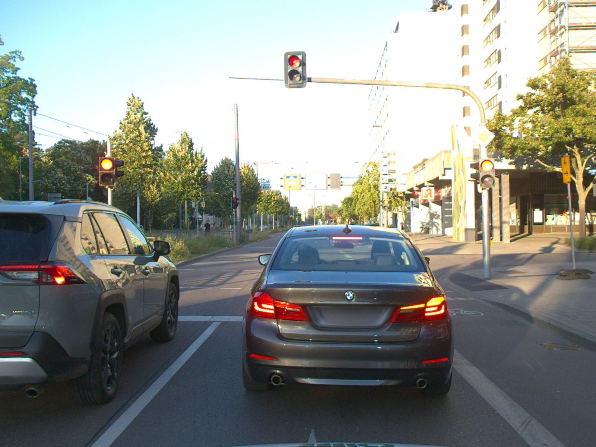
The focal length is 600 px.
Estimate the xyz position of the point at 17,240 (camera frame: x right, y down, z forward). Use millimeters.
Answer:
(-2048, 120, 4452)

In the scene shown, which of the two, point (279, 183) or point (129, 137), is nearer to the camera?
point (129, 137)

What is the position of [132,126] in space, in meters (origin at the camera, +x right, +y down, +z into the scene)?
(-6.98, -3.89, 25.56)

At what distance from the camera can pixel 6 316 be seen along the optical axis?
4.23 meters

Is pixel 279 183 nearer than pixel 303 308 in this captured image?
No

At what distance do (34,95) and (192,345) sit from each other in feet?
224

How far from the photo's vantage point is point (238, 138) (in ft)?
148

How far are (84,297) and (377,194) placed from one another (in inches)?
1819

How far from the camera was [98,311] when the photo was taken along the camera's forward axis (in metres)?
4.74

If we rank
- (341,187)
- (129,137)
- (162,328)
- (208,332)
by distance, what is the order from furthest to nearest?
(341,187), (129,137), (208,332), (162,328)

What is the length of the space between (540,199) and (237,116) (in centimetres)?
2469

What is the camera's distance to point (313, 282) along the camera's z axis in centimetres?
454

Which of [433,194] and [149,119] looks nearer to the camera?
[149,119]

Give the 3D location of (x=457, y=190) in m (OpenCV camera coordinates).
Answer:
(11.66, -2.33, 43.55)

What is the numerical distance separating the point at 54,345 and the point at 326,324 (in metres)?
1.96

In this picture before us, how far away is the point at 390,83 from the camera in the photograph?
16512 mm

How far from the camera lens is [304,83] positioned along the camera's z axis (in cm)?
1654

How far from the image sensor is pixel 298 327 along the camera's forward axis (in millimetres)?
4561

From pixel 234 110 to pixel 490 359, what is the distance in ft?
131

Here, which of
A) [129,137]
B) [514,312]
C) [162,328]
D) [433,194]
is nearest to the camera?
[162,328]

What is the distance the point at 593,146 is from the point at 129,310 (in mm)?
36447

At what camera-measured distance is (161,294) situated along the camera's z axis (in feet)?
22.7

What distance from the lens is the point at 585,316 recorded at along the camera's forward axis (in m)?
8.90
